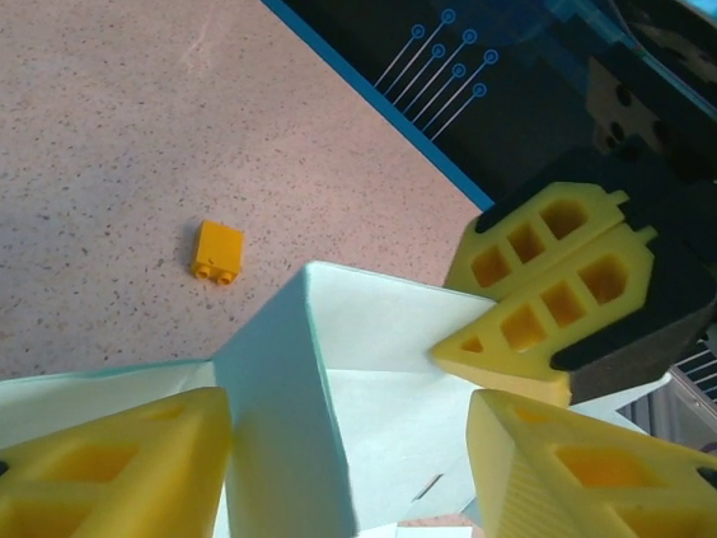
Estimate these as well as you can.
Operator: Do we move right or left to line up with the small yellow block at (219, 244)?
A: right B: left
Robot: B: left
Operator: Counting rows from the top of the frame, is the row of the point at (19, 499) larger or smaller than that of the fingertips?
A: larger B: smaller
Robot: A: larger
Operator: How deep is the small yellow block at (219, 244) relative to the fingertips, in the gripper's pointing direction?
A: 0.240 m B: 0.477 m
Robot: A: 0.240 m
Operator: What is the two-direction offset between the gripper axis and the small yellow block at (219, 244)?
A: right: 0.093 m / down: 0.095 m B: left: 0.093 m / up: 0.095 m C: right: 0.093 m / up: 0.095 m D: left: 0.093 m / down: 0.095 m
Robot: D: left: 0.093 m / down: 0.095 m
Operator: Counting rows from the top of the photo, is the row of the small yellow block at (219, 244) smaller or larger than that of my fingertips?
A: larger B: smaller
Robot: B: smaller
